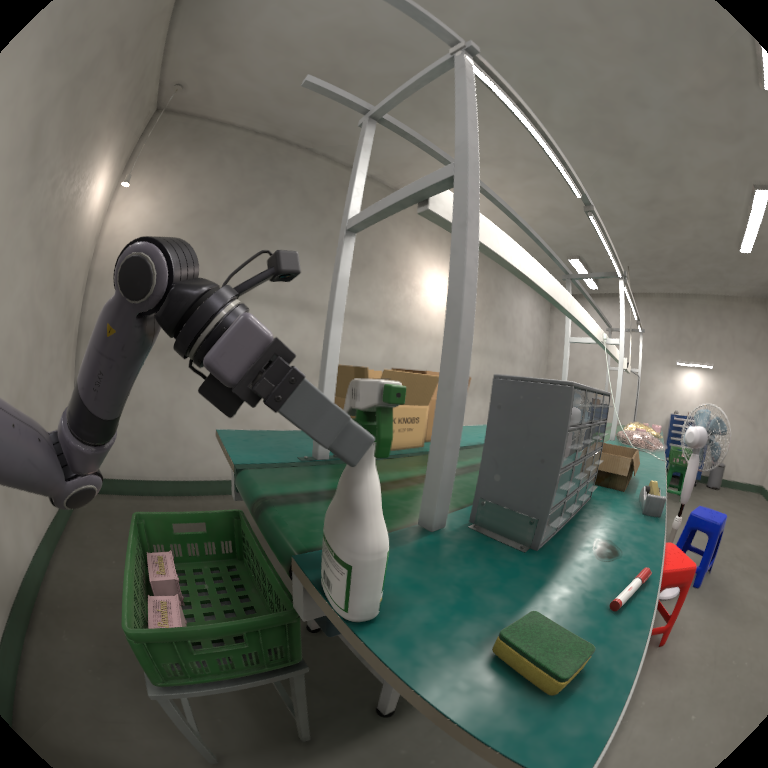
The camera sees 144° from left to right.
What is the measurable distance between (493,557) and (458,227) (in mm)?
580

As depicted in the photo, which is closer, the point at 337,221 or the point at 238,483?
the point at 238,483

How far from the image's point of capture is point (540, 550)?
0.44m

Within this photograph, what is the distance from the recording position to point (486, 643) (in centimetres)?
23.5

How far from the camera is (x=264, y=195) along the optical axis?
1.92 metres

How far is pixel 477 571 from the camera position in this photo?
15.10 inches

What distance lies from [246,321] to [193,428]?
2073mm

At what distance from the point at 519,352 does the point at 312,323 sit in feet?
10.97

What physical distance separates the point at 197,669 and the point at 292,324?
2183mm

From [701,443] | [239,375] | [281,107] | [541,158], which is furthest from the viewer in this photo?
[541,158]

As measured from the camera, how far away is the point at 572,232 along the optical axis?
8.957 ft

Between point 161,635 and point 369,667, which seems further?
point 369,667

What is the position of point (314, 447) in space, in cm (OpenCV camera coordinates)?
(-20.9, 19.1, 88.9)

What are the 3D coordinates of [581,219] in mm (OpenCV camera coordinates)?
(2075, -1729, 2417)

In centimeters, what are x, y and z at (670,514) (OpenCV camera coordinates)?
(285.1, 129.9, 188.2)

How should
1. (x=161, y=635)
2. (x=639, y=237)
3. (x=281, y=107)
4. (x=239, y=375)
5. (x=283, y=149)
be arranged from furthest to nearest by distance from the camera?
(x=639, y=237)
(x=283, y=149)
(x=281, y=107)
(x=161, y=635)
(x=239, y=375)

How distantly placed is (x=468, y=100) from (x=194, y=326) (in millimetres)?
767

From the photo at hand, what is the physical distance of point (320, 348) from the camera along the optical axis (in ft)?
7.82

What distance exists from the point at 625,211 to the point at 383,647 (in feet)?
11.56

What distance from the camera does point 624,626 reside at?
0.21 m

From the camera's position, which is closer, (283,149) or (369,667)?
(369,667)

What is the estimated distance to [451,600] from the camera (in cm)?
31.6

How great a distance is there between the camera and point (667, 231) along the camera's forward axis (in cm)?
193.3
